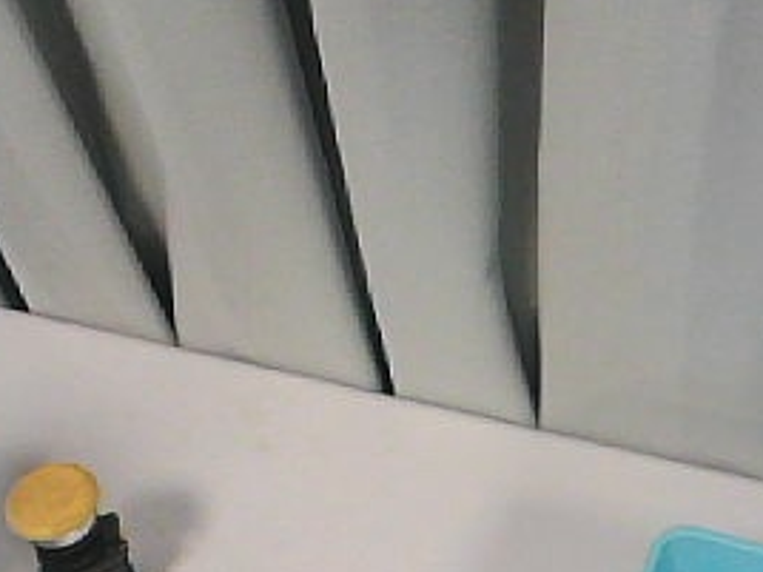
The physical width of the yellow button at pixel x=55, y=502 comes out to 3.8 centimetres.
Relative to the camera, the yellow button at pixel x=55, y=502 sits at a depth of 58.2 centimetres.
